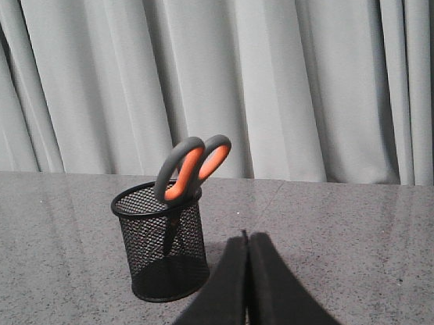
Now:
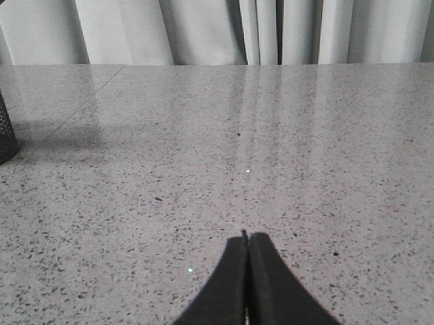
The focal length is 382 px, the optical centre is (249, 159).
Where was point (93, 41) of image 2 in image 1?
[259, 159]
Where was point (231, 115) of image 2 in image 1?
[389, 252]
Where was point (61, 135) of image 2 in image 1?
hidden
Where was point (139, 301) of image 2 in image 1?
out of view
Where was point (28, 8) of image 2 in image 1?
[212, 135]
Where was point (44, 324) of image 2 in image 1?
out of view
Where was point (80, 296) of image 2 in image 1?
out of view
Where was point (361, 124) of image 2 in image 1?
out of view
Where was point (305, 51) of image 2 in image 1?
out of view
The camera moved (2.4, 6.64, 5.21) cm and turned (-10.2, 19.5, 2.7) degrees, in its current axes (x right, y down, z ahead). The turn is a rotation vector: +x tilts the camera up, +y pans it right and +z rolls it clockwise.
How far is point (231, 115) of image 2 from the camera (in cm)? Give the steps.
Same point in image 1: (389, 252)
Lens distortion: small
Corrected for the turn = (389, 252) rotated by (10.2, -19.5, -2.7) degrees = (254, 175)
Shift in y = 175 − 115 = 60 px
Pixels from centre = 175 − 159 = 16 px
Depth = (focal length × move down − pixels from centre × move ahead) / shift = (382 × 6.64 − 16 × 5.21) / 60 = (2536.48 − 83.36) / 60 = 2453.12 / 60 = 40.9 cm
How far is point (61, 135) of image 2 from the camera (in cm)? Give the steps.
Same point in image 1: hidden, so can't triangulate
Depth by eye ≈ 36.8 cm
